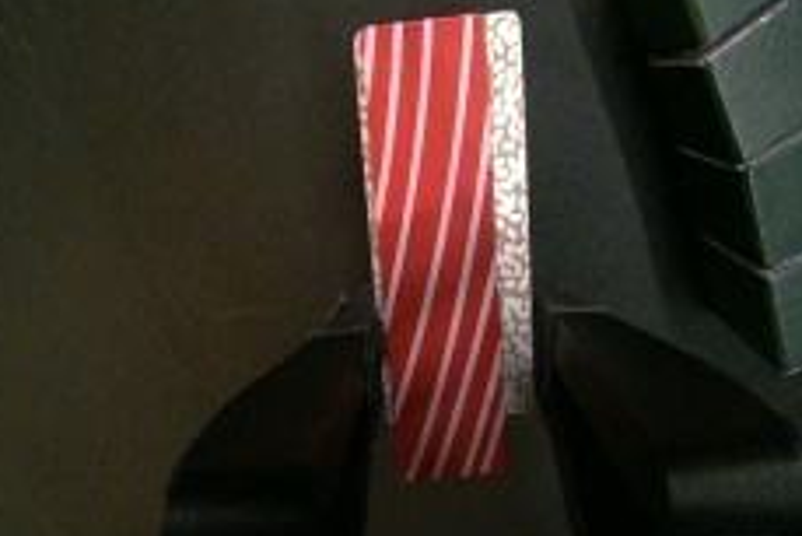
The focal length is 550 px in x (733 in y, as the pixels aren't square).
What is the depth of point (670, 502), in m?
0.07
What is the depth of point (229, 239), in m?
0.17
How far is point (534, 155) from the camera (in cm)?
16.5
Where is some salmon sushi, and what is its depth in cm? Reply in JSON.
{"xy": [446, 232], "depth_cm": 11.6}
